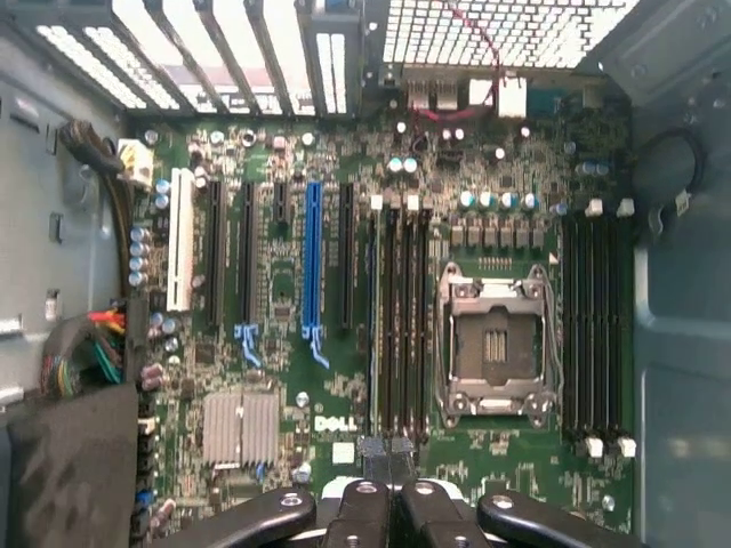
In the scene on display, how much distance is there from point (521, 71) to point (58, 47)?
0.243 metres

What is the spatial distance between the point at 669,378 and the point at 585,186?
0.424ft

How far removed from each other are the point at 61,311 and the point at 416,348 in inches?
7.90

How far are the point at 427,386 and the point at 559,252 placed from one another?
0.403ft

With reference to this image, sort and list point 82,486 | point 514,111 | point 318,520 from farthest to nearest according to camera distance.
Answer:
1. point 514,111
2. point 82,486
3. point 318,520

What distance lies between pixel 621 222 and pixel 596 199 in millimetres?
22

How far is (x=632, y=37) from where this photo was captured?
22.2cm

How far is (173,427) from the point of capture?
28.2 centimetres

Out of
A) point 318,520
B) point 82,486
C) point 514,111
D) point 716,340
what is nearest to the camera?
point 318,520

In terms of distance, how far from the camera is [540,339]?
289 millimetres

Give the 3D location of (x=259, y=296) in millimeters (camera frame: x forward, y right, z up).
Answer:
(288, -67, -11)

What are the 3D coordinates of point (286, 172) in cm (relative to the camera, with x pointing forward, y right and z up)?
(29.2, -5.1, 6.9)

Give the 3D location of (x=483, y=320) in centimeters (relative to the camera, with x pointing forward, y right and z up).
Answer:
(28.8, 7.6, -2.6)

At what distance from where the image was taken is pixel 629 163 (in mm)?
294

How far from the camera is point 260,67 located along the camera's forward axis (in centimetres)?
23.1

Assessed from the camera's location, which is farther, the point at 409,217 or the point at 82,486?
the point at 409,217

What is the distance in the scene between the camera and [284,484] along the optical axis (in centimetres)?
28.3

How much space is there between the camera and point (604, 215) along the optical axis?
285mm

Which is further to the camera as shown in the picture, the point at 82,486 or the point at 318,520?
the point at 82,486

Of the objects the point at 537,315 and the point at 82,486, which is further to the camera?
the point at 537,315

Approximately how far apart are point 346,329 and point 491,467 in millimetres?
129

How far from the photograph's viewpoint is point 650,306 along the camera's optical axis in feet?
0.931

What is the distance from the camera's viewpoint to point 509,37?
0.762 feet
